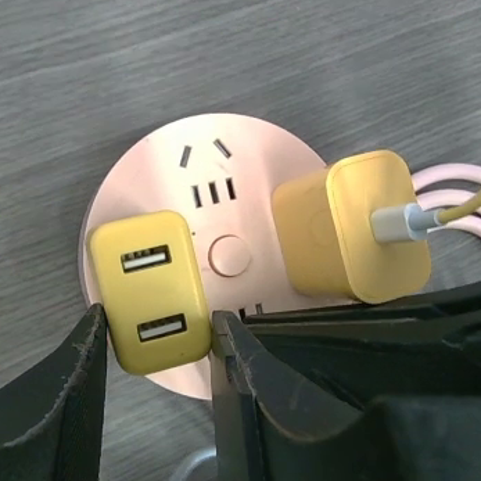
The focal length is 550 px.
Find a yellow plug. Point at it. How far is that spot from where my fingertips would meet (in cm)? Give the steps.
Where the fingertips would meet: at (165, 320), depth ≈ 14.9 cm
Yellow plug: at (143, 254), depth ≈ 13.6 cm
Forward = object depth - fingertip depth = 13.6 - 14.9 = -1.3 cm
Right of the fingertips ≈ -0.5 cm
Down from the fingertips ≈ -1.8 cm
Total distance = sqrt(forward^2 + right^2 + down^2) = sqrt((-1.3)^2 + (-0.5)^2 + (-1.8)^2) = 2.3 cm
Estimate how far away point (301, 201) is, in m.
0.170
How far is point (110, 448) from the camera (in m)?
0.206
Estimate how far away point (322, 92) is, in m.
0.228
